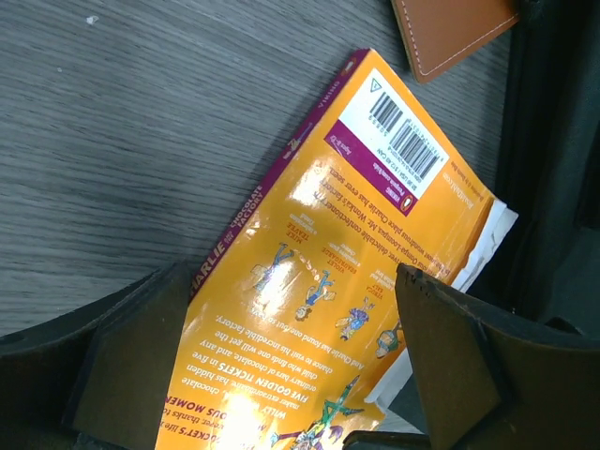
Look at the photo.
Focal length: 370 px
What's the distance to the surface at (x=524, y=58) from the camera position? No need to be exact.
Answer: Looks like 19 cm.
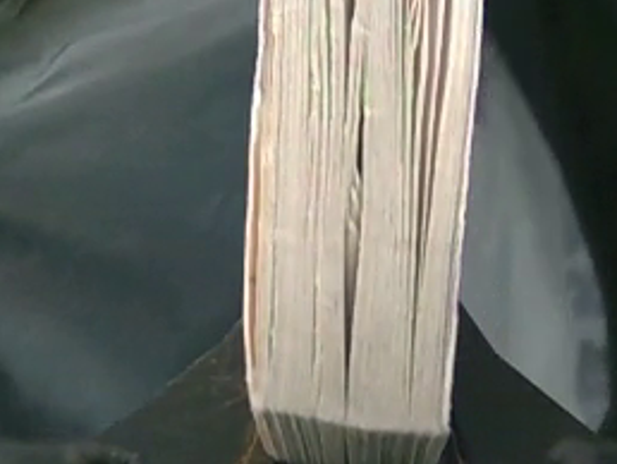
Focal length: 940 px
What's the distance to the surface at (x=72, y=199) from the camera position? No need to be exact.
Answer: Looks like 35 cm.
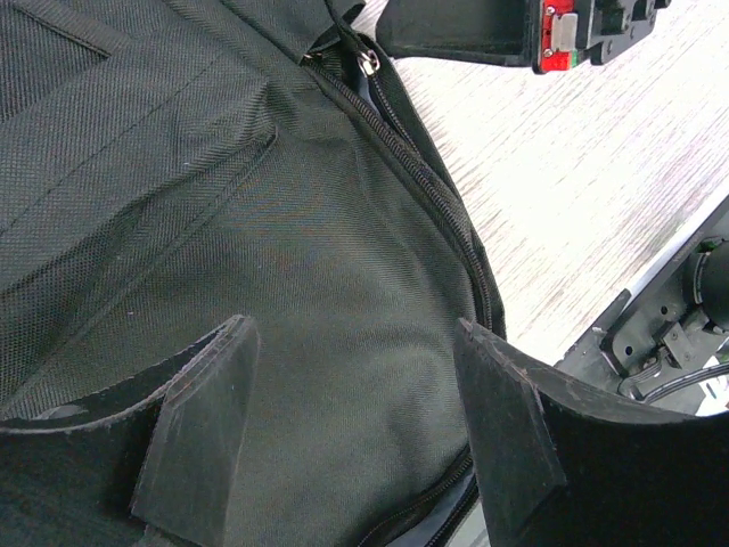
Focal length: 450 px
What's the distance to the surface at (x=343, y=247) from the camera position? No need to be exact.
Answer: Looks like 21 cm.
